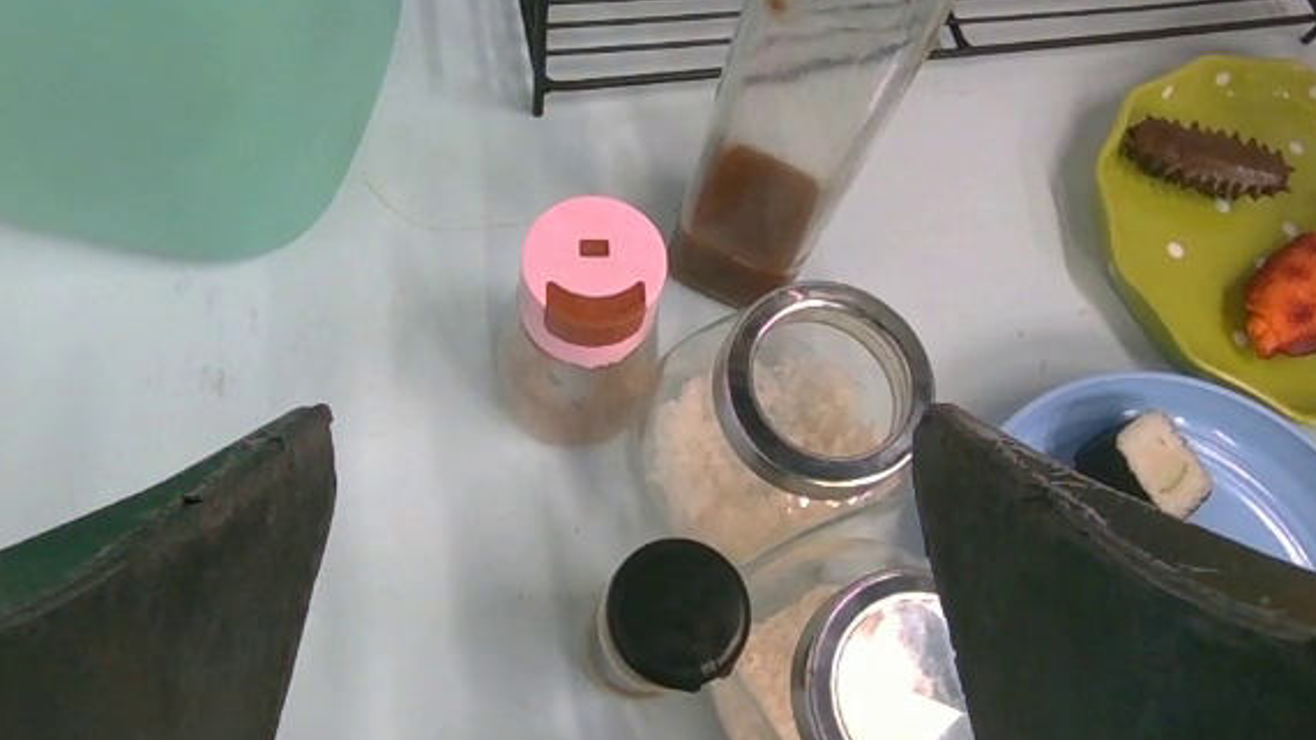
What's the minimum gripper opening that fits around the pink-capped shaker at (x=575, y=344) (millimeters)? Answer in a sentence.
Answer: The breadth of the pink-capped shaker at (x=575, y=344) is about 45 millimeters.
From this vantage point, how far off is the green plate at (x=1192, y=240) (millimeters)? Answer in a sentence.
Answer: The camera sees the green plate at (x=1192, y=240) at a depth of 462 millimeters.
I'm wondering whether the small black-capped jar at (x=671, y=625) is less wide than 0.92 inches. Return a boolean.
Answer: False
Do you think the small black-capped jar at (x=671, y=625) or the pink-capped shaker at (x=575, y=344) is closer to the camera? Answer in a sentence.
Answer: Between the small black-capped jar at (x=671, y=625) and the pink-capped shaker at (x=575, y=344), the one more in the foreground is the small black-capped jar.
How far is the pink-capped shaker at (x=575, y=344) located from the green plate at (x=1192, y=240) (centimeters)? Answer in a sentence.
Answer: The distance separating the pink-capped shaker at (x=575, y=344) and the green plate at (x=1192, y=240) is roughly 31.8 centimeters.
